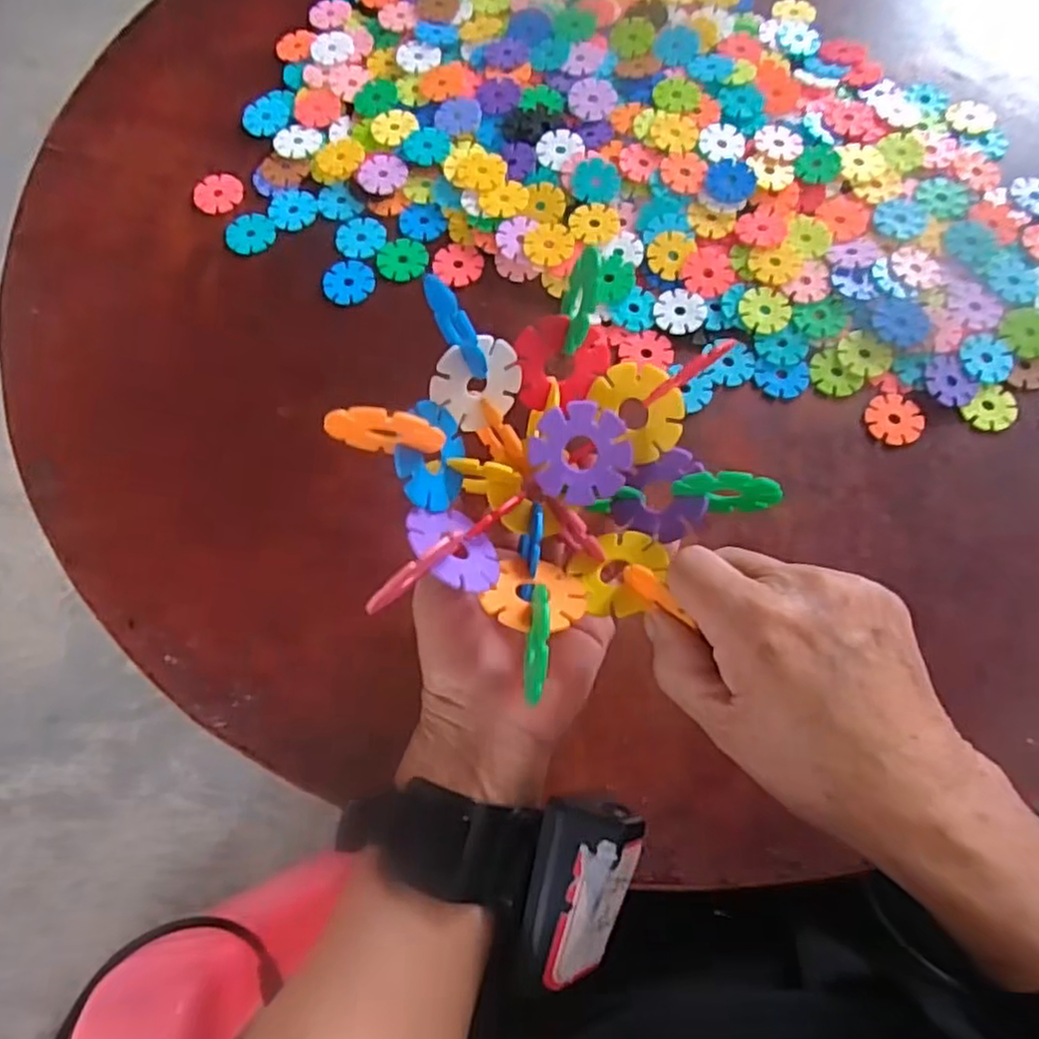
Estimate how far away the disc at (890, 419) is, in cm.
42.0
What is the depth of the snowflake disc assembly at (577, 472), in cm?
29.0
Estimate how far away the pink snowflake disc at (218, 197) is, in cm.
49.5
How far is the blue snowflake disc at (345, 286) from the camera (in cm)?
46.7
